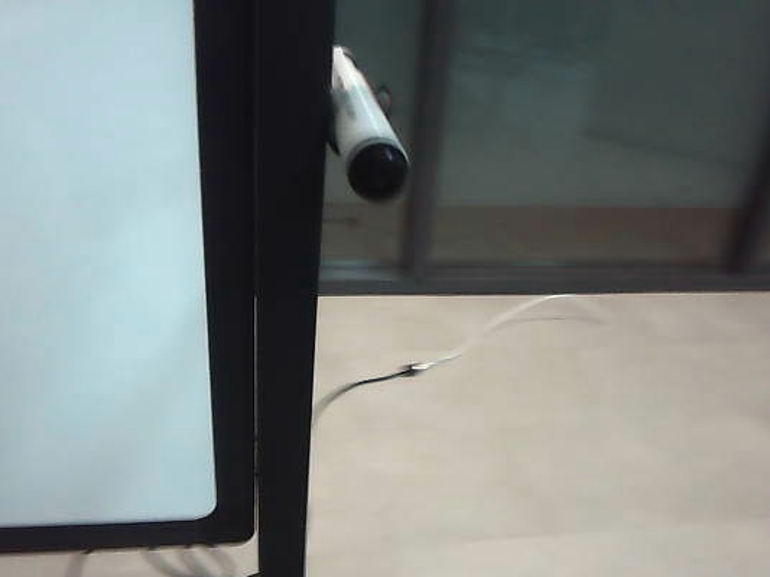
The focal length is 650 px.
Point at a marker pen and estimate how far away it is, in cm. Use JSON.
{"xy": [363, 126], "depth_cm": 16.3}
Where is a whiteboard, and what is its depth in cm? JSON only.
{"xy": [52, 261], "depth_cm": 20.9}
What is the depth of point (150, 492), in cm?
26.8
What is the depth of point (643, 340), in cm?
187.6
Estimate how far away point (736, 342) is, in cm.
191.6
